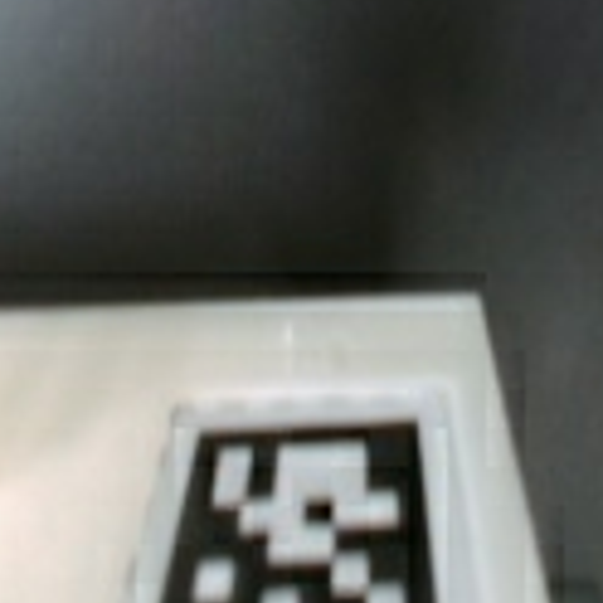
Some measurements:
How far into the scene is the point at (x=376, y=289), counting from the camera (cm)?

About 11.2 cm

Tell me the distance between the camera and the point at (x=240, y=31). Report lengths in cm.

About 10.6 cm

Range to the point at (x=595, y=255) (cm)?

About 10.8 cm

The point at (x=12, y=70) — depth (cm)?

About 11.0 cm

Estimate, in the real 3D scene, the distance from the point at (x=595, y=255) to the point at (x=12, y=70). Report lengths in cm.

About 8.4 cm

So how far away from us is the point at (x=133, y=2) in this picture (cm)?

About 10.7 cm

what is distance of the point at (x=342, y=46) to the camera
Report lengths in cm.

About 10.5 cm

